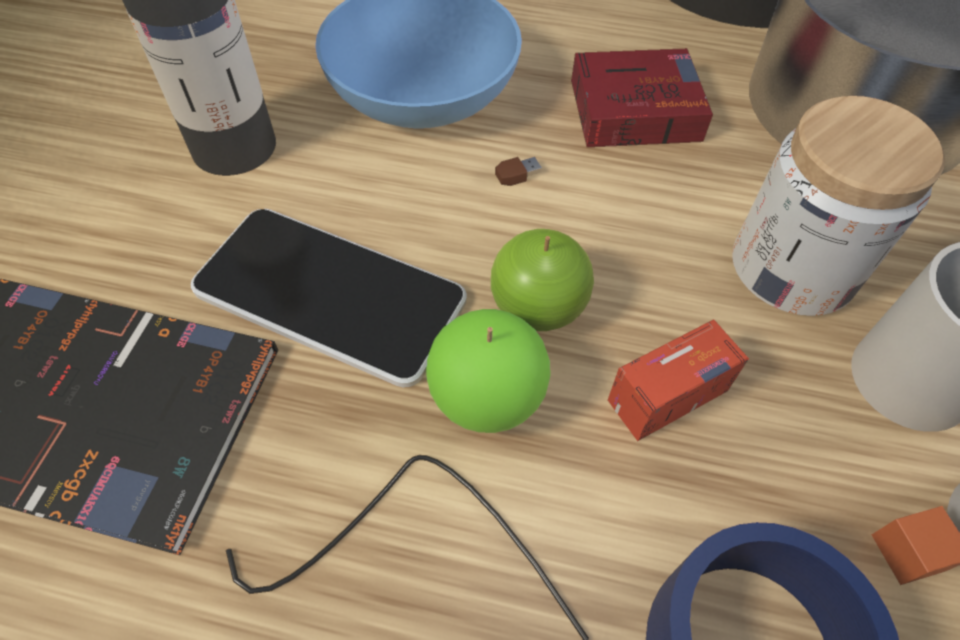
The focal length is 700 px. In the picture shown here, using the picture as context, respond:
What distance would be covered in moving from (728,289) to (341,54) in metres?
0.327

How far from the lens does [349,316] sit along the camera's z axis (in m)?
0.415

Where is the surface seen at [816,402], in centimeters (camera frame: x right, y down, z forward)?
(19.0, 4.7, 39.7)

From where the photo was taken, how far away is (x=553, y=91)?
1.780 ft

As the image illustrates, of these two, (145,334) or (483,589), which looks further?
(145,334)

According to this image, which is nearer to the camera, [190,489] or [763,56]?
[190,489]

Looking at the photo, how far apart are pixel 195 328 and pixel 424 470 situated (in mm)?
158

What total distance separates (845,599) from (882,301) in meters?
0.209

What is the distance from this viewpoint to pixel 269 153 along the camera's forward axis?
0.497m

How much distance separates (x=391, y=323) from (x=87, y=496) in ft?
0.586

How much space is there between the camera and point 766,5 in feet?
1.880

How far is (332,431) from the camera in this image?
0.384m

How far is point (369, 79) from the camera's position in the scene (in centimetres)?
53.9

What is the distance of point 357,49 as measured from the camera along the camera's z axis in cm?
53.9

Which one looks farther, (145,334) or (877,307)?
(877,307)

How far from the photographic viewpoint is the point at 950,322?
329mm

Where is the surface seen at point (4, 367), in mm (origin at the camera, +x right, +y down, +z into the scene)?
(-264, 26, 390)
